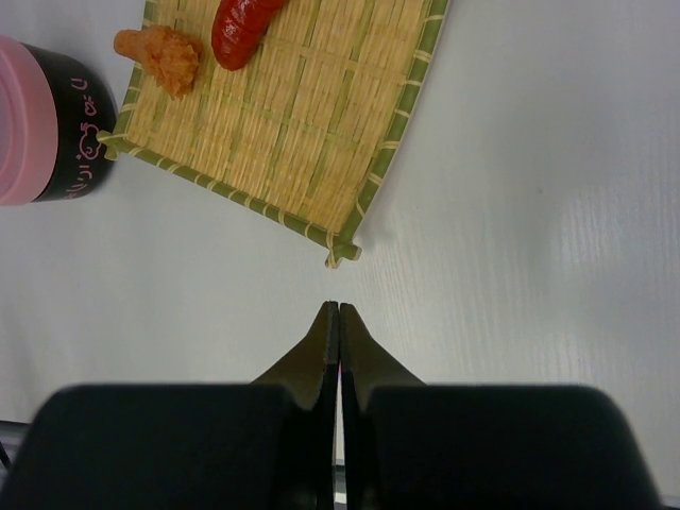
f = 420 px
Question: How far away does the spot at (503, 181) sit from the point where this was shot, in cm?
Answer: about 22.4 centimetres

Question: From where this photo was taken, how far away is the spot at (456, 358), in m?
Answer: about 0.253 metres

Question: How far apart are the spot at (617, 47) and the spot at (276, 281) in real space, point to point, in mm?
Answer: about 235 millimetres

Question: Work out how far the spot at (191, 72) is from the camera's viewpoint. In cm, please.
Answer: about 27.2 centimetres

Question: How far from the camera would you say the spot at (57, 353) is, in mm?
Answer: about 435 millimetres

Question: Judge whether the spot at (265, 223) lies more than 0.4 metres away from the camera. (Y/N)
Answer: N

